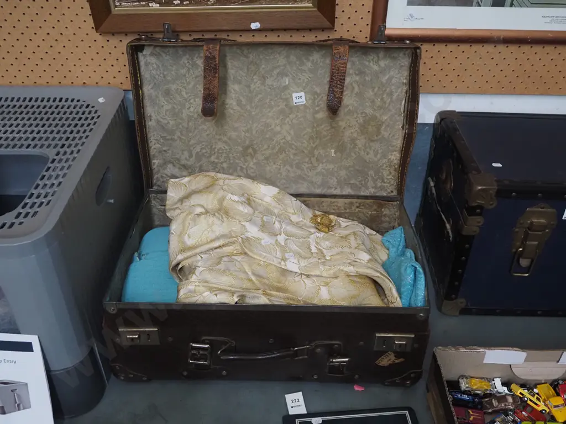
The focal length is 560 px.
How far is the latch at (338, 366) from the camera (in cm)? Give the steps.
Opposite edges: (327, 364), (347, 364)
Real size ≈ 3.8 cm
Apparent size = 347 - 327 = 20 px
Depth = focal length × real size / apparent size = 560 × 3.8 / 20 = 106.4 cm
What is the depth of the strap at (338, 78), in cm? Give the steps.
Opposite edges: (341, 41), (333, 115)
Real size ≈ 14.8 cm
Apparent size = √((341 - 333)² + (115 - 41)²) = 74 px
Depth = focal length × real size / apparent size = 560 × 14.8 / 74 = 112.0 cm
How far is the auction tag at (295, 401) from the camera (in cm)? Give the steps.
Opposite edges: (293, 392), (298, 414)
Real size ≈ 4.2 cm
Apparent size = √((298 - 293)² + (414 - 392)²) = 23 px
Depth = focal length × real size / apparent size = 560 × 4.2 / 23 = 102.3 cm
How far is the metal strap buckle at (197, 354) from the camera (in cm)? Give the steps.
Opposite edges: (199, 343), (199, 365)
Real size ≈ 4.1 cm
Apparent size = 365 - 343 = 22 px
Depth = focal length × real size / apparent size = 560 × 4.1 / 22 = 104.4 cm
